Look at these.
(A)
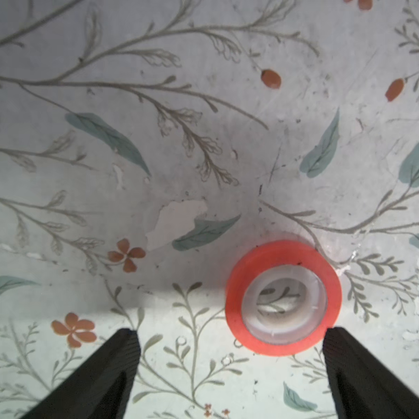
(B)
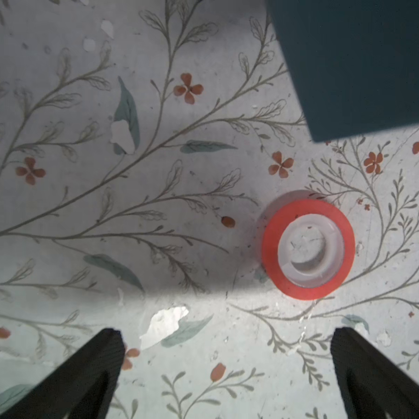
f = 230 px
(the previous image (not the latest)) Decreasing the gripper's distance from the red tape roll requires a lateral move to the right.
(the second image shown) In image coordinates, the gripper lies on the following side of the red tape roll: left.
